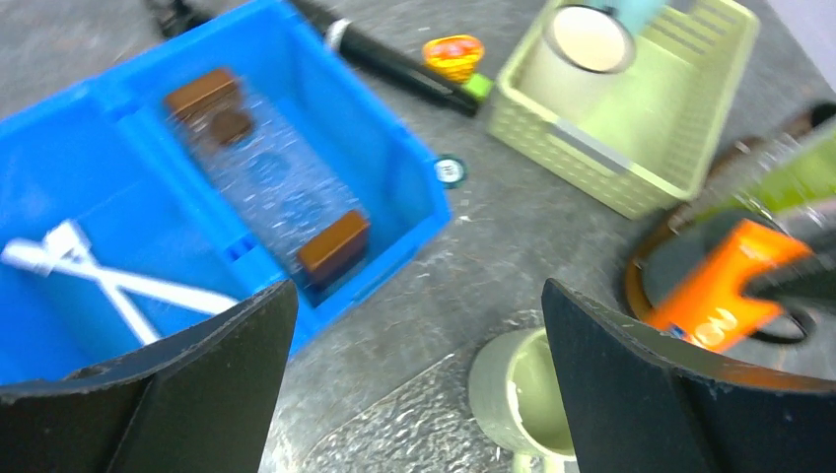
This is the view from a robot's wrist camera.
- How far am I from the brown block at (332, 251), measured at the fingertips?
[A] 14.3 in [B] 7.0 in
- [B]
